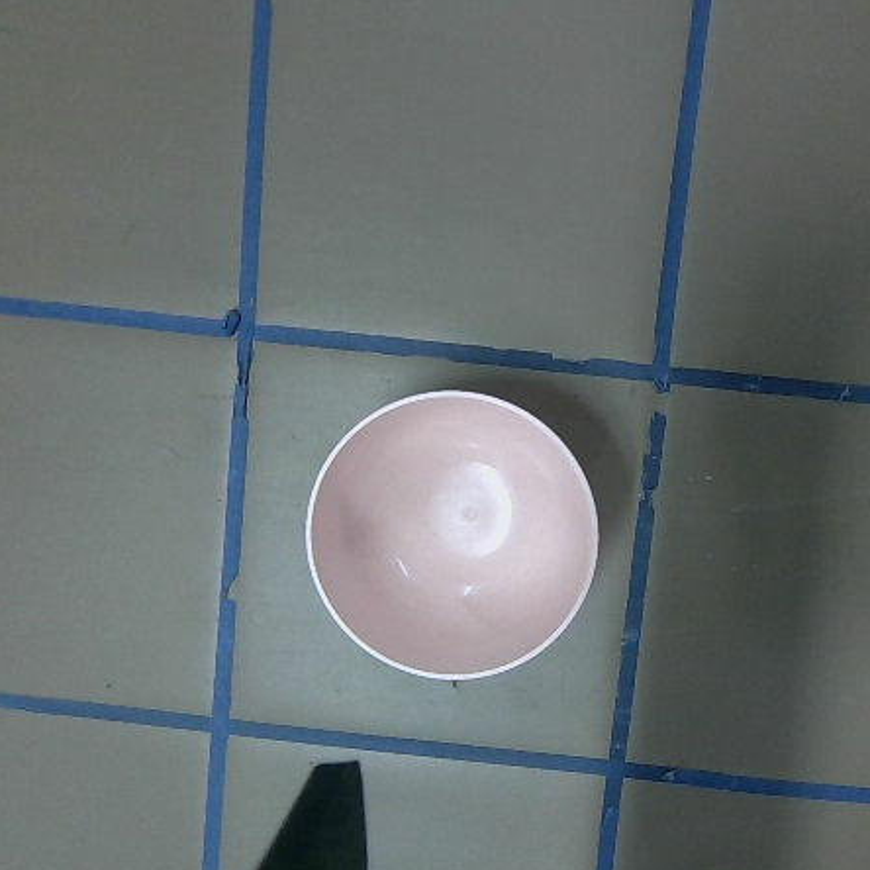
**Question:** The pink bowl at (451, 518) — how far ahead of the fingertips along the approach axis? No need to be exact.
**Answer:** The approach depth from the fingertips to the pink bowl is about 14 inches.

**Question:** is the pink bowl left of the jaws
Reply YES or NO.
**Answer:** YES

